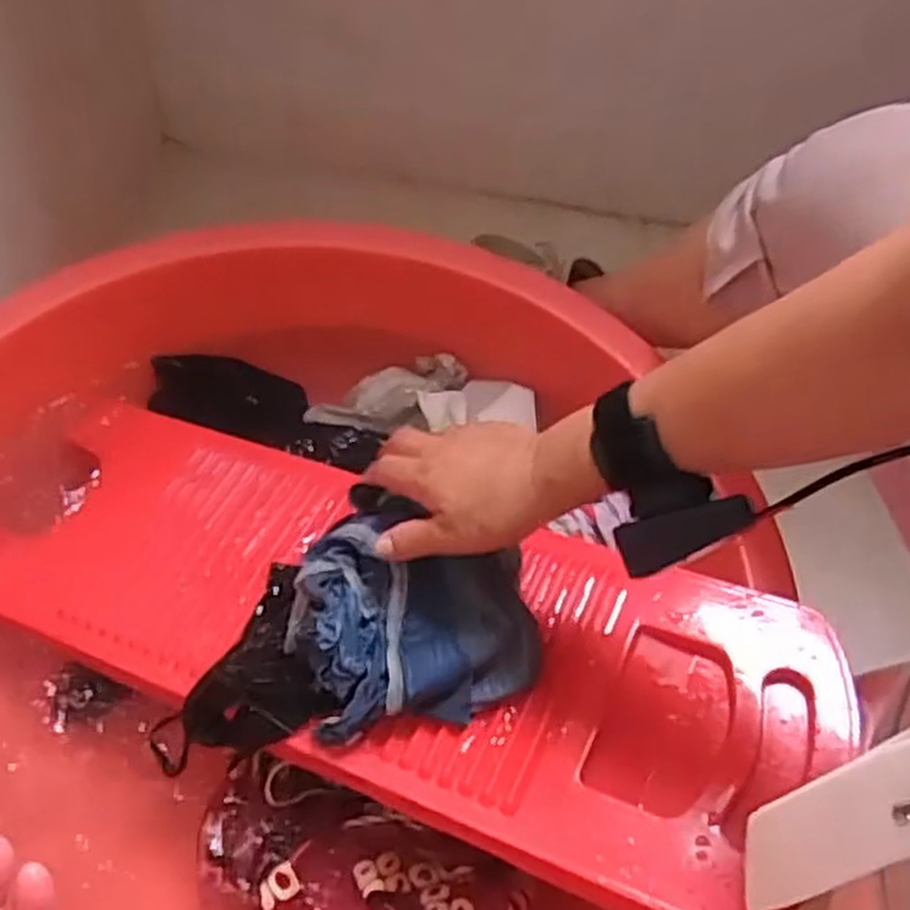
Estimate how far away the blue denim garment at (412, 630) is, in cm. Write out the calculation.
Edge pixels: (364, 485), (364, 731)
Actual size ≈ 15.6 cm
Apparent size = 731 - 485 = 246 px
Focal length ≈ 870 px
Depth = focal length · actual size / apparent size = 870 · 15.6 / 246 = 55.2 cm
